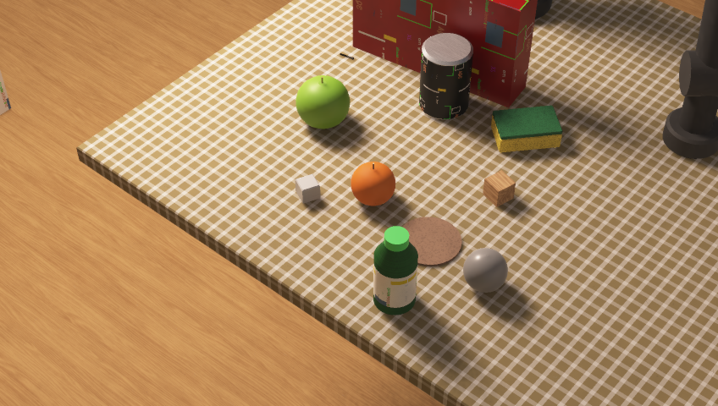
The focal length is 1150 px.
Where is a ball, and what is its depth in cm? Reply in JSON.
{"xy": [485, 270], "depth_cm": 143.0}
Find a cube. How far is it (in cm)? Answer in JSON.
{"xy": [499, 188], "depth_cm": 155.8}
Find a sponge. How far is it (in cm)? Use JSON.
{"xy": [526, 128], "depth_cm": 163.9}
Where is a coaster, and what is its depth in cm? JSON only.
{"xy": [433, 240], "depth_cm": 152.7}
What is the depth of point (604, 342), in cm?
141.4
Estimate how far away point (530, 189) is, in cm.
159.9
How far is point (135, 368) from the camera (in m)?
2.29
